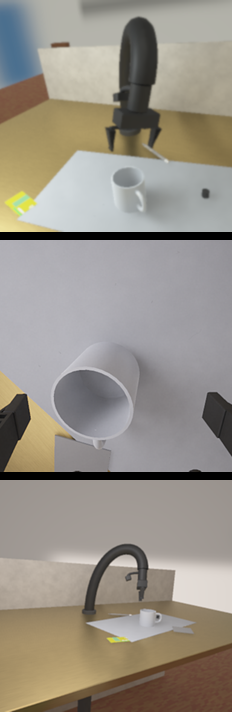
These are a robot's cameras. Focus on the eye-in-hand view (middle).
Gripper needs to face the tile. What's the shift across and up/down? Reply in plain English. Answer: I'd say 47 millimeters left and 201 millimeters down.
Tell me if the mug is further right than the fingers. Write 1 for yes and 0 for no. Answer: 0
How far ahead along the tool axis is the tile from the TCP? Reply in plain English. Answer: About 142 millimeters along the axis.
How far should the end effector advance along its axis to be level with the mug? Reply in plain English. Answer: Close to 132 millimeters.
